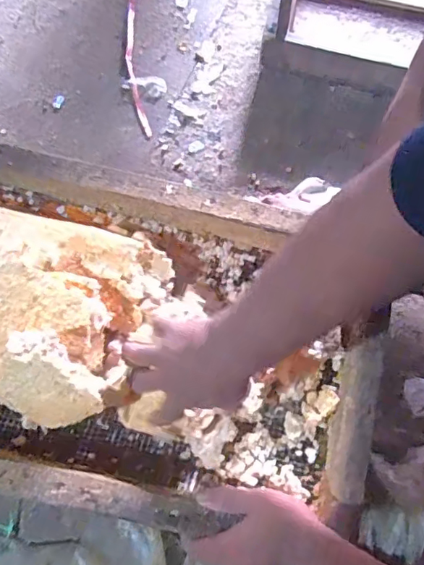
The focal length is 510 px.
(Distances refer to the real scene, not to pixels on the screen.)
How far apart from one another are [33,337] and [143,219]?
0.702ft

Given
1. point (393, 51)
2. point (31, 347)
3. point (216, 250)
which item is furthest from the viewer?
point (393, 51)

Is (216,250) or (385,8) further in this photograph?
(385,8)

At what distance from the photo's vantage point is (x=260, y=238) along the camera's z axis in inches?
24.89

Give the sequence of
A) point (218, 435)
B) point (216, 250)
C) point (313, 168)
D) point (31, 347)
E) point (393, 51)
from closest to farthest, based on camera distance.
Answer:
1. point (31, 347)
2. point (218, 435)
3. point (216, 250)
4. point (313, 168)
5. point (393, 51)

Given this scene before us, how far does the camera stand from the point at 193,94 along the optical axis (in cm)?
95.6

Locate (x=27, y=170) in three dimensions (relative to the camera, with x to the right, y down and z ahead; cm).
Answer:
(-21.9, -13.3, 61.8)

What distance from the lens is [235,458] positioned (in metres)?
0.59

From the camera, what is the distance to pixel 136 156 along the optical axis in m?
0.93

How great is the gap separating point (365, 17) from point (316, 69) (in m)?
0.17

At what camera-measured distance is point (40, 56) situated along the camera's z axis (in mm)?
969

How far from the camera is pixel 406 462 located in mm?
754

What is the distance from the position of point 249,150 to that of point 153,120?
0.18 metres

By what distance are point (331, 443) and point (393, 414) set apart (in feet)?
0.81

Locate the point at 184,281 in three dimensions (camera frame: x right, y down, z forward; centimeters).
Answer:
(-3.4, -0.1, 64.9)

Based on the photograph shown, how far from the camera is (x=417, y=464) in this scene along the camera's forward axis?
2.432ft

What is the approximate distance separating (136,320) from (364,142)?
1.720 ft

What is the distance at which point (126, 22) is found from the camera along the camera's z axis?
98.4 cm

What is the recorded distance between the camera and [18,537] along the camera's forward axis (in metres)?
0.74

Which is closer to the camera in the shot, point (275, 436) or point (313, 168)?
point (275, 436)

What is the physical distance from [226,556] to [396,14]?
37.30 inches

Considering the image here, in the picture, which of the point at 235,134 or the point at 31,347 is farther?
the point at 235,134

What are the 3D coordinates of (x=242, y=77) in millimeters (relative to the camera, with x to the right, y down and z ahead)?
(60, -389, 966)
